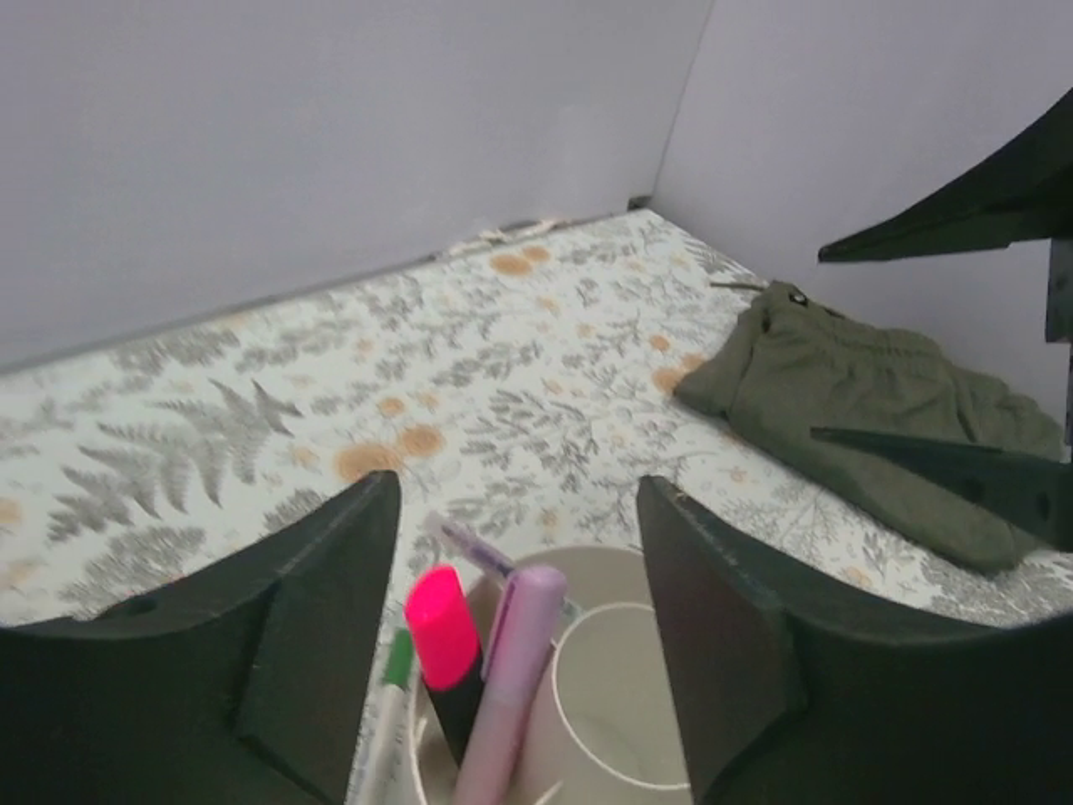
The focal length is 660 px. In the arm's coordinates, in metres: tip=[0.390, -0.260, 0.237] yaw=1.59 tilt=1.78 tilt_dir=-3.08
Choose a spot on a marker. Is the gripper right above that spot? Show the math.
Marker: pixel (530, 604)
Going straight down, the gripper lands at: (454, 748)
Error right in the image: about 0.019 m
Error up in the image: about 0.031 m
Image right, in the arm's axes = (cos(yaw), sin(yaw)) = (cos(1.59), sin(1.59)) = (-0.019, 1.000)
Image up, in the arm's axes = (-sin(yaw), cos(yaw)) = (-1.000, -0.019)
Move = error right * image right + error up * image up = 0.019 * (-0.019, 1.000) + 0.031 * (-1.000, -0.019) = (-0.031, 0.018) m
Target = tip + move = (0.390, -0.260) + (-0.031, 0.018) = (0.359, -0.242) m
Distance to move = sqrt((-0.031)^2 + 0.018^2) = 0.036 m
Lined up (within 0.02 m)? 0.036 >= 0.02, so no
